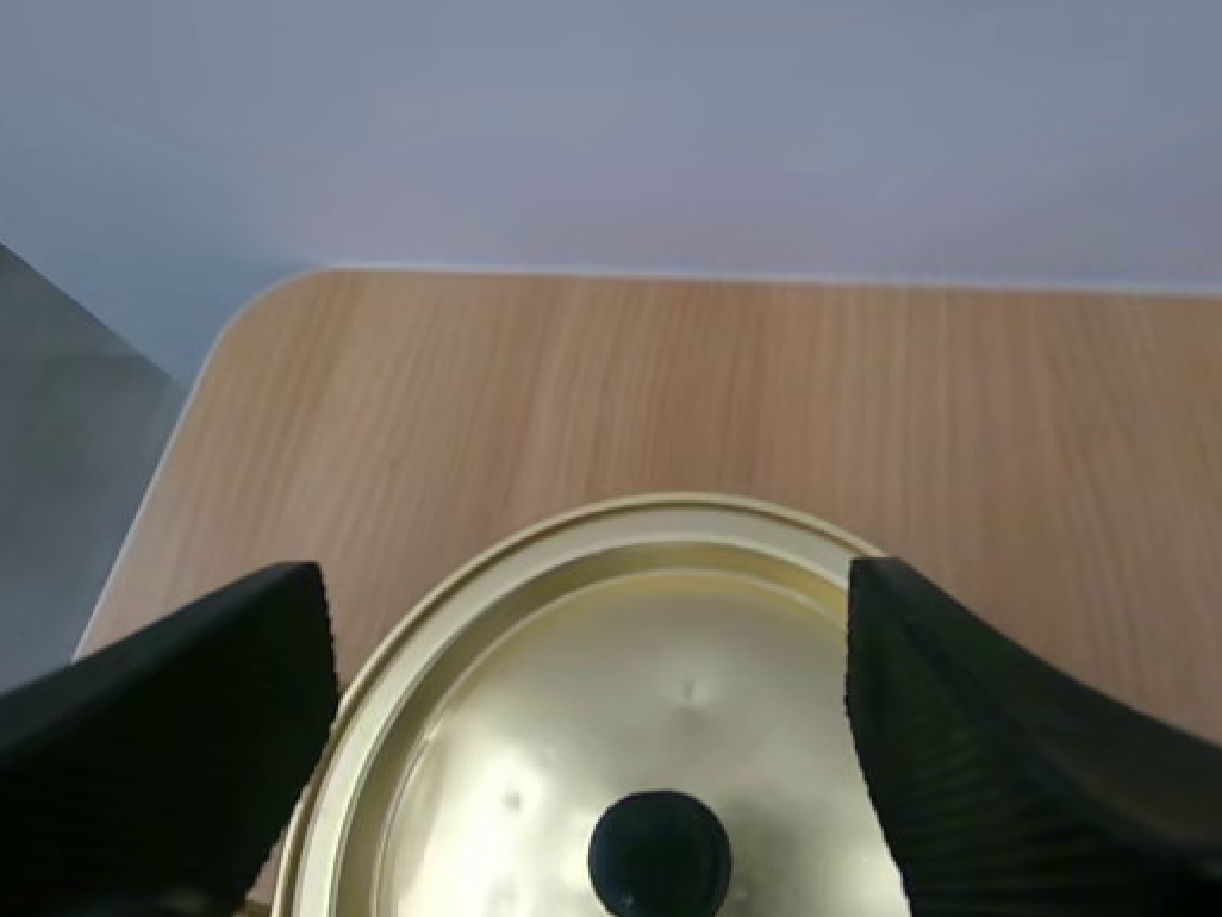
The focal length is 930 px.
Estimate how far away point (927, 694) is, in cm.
8.7
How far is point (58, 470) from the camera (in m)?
1.219
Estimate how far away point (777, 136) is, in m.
0.290
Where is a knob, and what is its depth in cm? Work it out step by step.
Position in the image: (663, 861)
Edge pixels: (587, 864), (732, 864)
Size in pixels = 732 - 587 = 145 px
Physical size ~ 2.9 cm
Depth = focal length * physical size / size in pixels = 930 * 2.9 / 145 = 18.6 cm
